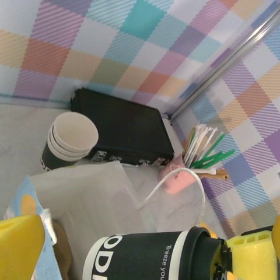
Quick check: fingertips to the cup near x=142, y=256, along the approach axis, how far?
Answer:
2.4 in.
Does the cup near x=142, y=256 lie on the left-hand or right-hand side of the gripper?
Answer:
Left.
